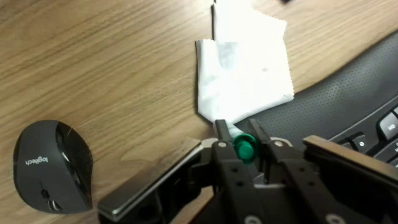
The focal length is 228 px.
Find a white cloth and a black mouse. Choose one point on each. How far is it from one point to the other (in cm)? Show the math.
White cloth: at (248, 68), depth ≈ 25.4 cm
Black mouse: at (51, 168), depth ≈ 21.3 cm
Difference in the image plane ≈ 21.8 cm
Depth difference = 25.4 − 21.3 = 4.1 cm
Distance = √(difference in the image plane² + depth difference²) = √(21.8² + 4.1²) = 22.2 cm
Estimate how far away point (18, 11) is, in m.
0.216
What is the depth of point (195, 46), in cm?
24.7
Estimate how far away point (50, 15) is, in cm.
22.0
